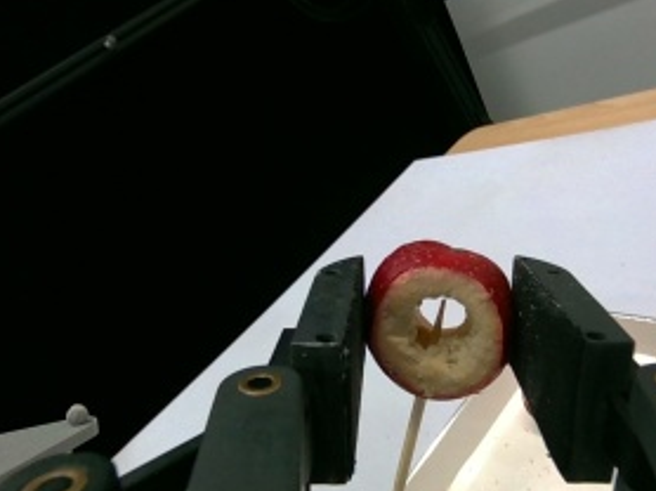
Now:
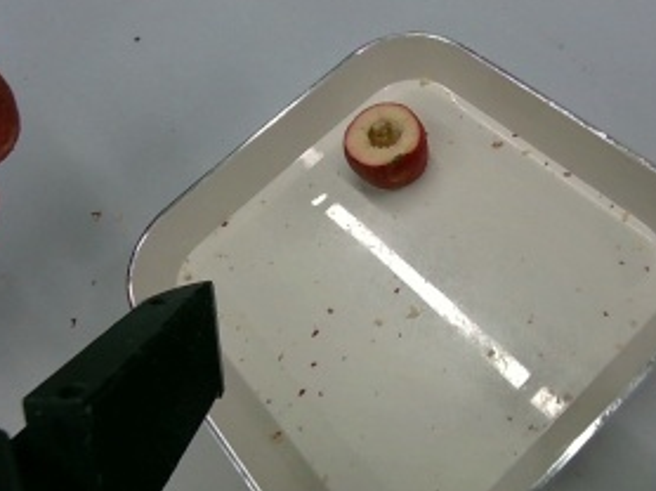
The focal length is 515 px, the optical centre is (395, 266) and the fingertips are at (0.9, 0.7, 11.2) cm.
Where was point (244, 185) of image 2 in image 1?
[453, 459]
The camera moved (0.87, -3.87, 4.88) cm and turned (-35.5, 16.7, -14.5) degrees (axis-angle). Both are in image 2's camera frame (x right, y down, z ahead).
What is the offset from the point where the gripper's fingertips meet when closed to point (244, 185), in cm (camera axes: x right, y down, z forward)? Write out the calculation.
In image 1: (453, 459)
Lens distortion: small
Corrected for the turn = (453, 459) rotated by (35.5, -16.7, 14.5) degrees = (290, 118)
Shift in y = 118 - 185 = -67 px
Pixels from centre = 118 - 266 = -148 px
Depth = (focal length · move down - pixels from centre · move ahead) / shift = (515 · (-3.87) - (-148) · 4.88) / (-67) = (-1993.05 - (-722.24)) / (-67) = -1270.81 / (-67) = 19.0 cm
Right of the camera = (x - centre x) · depth / focal length = (244 - 395) · 19.0 / 515 = -5.6 cm
Down from the camera = (y - centre y) · depth / focal length = (185 - 266) · 19.0 / 515 = -3.0 cm
From the fingertips = (right, down, depth) - fingertips = (-5.6, -3.0, 19.0) - (0.9, 0.7, 11.2) = (-6.5, -3.7, 7.8) cm
Between the fingers? no
